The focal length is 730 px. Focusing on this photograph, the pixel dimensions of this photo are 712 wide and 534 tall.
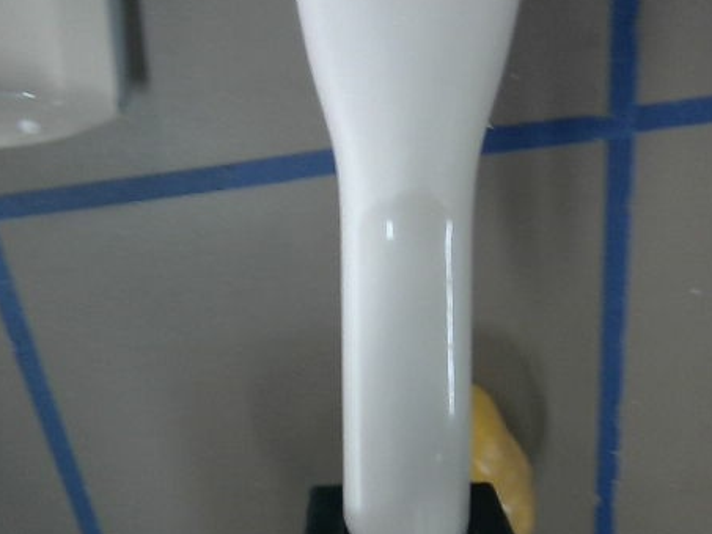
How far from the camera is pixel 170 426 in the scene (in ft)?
1.033

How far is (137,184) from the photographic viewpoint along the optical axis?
0.268 m

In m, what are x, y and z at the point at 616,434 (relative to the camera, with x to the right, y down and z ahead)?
(0.112, 0.072, 0.315)

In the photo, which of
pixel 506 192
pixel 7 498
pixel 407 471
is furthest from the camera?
pixel 7 498

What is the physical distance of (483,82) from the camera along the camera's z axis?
123 millimetres

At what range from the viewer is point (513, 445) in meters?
0.270

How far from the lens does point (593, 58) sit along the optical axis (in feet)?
0.815

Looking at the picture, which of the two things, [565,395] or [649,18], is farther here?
[565,395]

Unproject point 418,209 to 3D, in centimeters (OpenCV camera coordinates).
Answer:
(1.1, -1.0, 12.3)

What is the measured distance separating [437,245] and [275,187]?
0.153 m

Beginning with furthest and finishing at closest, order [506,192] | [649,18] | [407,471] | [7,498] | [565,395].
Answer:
[7,498], [565,395], [506,192], [649,18], [407,471]

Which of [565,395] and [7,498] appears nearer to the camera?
[565,395]

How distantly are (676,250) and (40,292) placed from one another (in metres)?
0.247

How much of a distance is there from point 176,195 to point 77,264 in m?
0.051

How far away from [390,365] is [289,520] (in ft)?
0.773

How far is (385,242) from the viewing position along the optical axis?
124 mm

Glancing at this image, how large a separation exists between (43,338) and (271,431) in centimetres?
10.2

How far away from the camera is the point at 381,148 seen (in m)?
0.122

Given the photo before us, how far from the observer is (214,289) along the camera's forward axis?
0.940ft

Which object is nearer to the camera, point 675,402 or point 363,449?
point 363,449

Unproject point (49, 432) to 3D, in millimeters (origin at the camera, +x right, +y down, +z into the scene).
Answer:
(-134, 72, 317)

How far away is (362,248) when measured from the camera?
126mm

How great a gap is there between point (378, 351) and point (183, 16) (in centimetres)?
16.4
